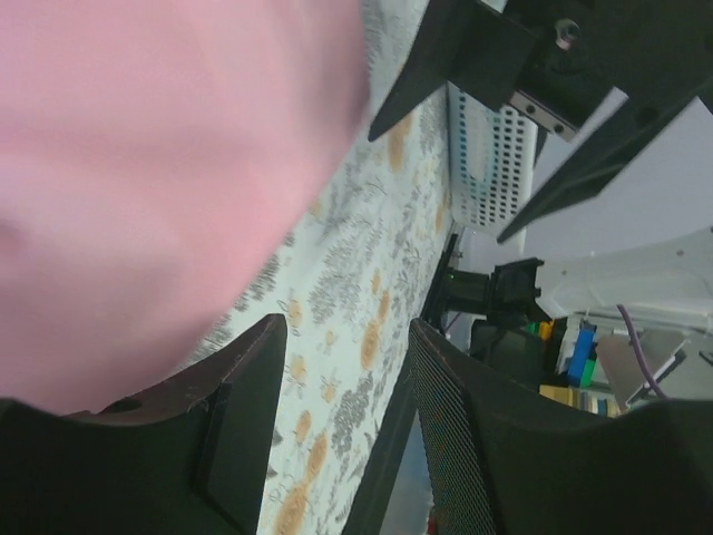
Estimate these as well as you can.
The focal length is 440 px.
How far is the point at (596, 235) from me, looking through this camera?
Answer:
About 81.0 centimeters
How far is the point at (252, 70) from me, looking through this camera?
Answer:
About 18.2 centimeters
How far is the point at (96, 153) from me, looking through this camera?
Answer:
About 12.3 centimeters
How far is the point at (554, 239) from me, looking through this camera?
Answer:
About 85.1 centimeters
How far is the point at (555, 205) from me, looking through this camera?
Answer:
About 22.2 centimeters
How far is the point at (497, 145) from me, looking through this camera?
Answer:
About 52.6 centimeters
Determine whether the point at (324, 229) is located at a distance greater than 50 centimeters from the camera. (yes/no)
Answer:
No
